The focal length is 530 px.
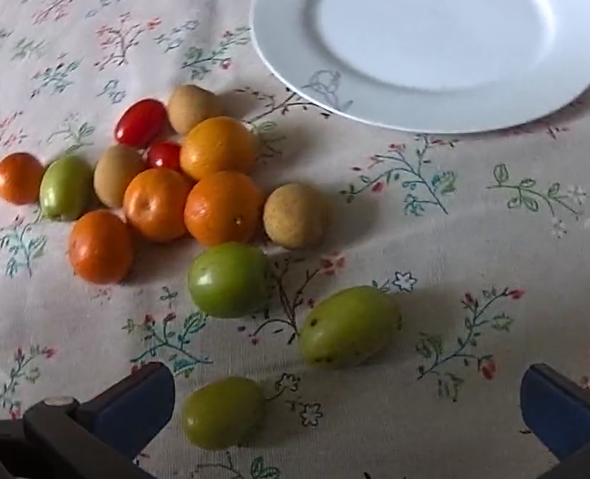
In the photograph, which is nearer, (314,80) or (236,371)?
(236,371)

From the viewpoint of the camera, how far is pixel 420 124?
232mm

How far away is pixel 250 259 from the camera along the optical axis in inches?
7.93

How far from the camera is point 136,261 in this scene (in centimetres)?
23.7

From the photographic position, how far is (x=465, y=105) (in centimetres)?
23.8

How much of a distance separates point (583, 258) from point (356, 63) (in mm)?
152

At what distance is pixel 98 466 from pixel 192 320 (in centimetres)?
14.9

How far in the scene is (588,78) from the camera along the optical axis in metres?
0.230

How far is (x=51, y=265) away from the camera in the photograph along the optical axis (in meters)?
0.247

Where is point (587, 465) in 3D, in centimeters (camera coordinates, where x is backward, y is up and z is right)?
(-6.4, -3.3, 4.2)

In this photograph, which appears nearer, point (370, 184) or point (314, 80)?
point (370, 184)

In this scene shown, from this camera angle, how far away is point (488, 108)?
0.233 meters

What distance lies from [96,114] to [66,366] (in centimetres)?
15.2

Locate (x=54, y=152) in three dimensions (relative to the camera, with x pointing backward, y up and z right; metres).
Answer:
(-0.287, 0.050, -0.141)

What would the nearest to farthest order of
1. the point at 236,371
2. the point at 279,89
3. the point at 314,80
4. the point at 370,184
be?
the point at 236,371
the point at 370,184
the point at 314,80
the point at 279,89

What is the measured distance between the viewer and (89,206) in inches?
10.05

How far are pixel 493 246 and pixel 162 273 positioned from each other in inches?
5.64

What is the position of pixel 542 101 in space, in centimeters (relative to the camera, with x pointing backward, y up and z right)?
(-22.9, 6.7, 11.7)

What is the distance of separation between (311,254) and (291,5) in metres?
0.161

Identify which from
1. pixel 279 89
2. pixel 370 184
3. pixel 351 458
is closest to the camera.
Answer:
pixel 351 458

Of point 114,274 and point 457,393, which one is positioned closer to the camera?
point 457,393

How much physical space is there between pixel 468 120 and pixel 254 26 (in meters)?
0.132

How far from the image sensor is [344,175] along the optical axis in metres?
0.240
